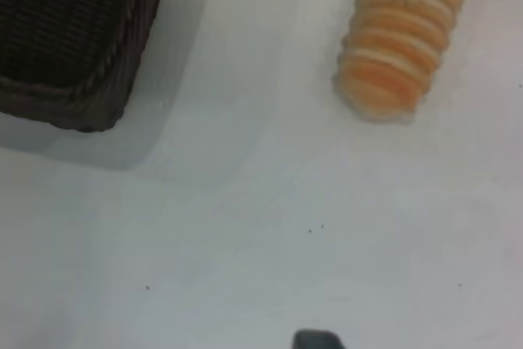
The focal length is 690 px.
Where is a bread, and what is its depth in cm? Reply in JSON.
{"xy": [405, 18], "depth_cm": 44.0}
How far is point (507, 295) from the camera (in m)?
0.42
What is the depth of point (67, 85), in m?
0.50
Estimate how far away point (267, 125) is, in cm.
48.0
